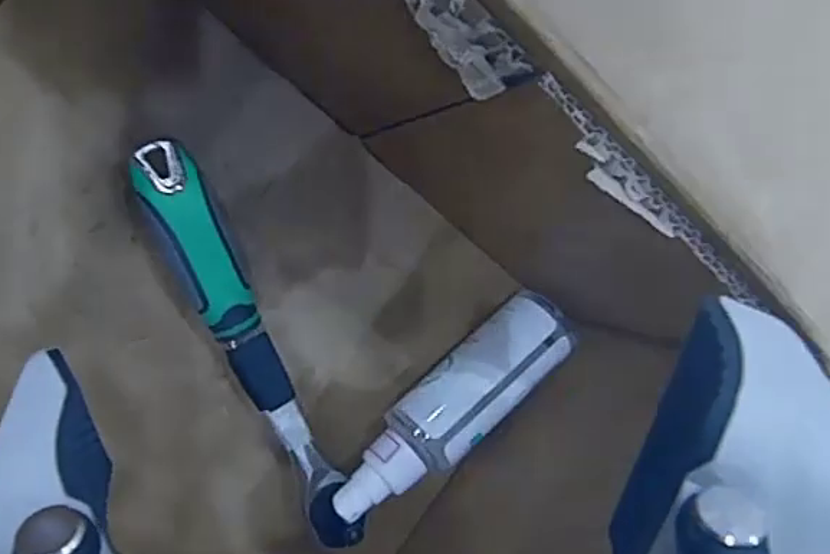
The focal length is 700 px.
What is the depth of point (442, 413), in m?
0.323
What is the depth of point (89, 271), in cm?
30.1
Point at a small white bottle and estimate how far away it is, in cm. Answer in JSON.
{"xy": [475, 387], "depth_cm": 32.7}
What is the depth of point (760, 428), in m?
0.091
